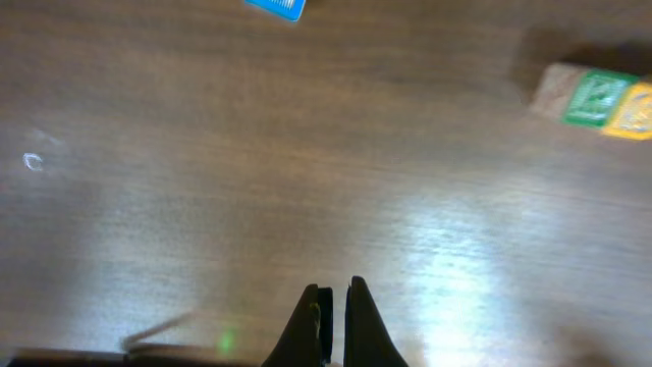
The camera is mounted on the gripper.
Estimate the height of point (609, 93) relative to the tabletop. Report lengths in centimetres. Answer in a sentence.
It's 3.1 cm up.

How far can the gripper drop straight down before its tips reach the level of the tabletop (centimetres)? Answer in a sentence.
The tips are 14.8 cm up.

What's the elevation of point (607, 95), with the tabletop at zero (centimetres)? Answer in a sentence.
It's 3.0 cm up.

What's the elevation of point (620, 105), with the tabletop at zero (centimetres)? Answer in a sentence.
Its height is 3.0 cm.

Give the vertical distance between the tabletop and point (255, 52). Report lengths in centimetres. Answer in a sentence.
Its height is 0.0 cm.

